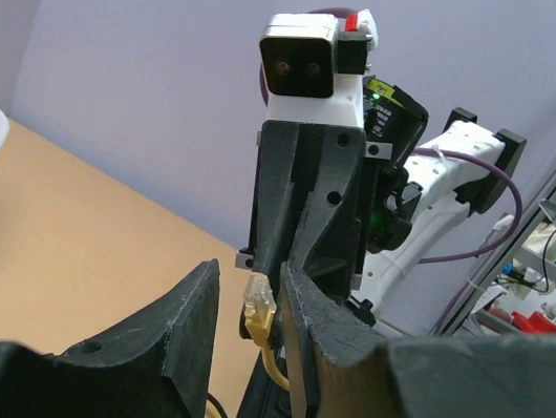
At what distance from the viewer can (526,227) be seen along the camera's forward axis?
73.3cm

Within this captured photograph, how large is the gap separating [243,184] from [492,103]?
0.482 meters

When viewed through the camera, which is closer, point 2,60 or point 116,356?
point 116,356

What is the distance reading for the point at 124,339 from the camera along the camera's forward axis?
0.249ft

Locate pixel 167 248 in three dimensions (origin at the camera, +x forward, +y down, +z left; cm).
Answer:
(70.9, 6.9, 19.3)

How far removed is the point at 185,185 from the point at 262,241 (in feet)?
2.270

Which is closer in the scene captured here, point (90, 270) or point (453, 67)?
point (90, 270)

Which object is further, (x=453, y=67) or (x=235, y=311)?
(x=453, y=67)

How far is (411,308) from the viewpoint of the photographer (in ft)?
2.843

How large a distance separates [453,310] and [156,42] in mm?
793

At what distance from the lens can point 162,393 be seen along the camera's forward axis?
0.066 metres

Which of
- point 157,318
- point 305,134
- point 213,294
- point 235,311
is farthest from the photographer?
point 235,311

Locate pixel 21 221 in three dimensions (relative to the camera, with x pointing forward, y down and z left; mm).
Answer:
(572, 17, 368)

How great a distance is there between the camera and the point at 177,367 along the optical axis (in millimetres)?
77

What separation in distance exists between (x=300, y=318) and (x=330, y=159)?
0.143m

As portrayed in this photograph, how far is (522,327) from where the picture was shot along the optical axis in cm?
139.2

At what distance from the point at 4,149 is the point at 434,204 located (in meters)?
0.730

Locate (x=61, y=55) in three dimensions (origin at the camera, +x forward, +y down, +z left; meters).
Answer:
(0.841, -0.318, 0.450)

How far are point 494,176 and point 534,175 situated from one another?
321 mm

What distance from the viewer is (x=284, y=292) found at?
116 mm

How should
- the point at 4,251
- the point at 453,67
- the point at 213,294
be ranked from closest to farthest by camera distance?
the point at 213,294 → the point at 4,251 → the point at 453,67

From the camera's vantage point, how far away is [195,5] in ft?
2.553

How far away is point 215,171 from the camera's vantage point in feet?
2.783
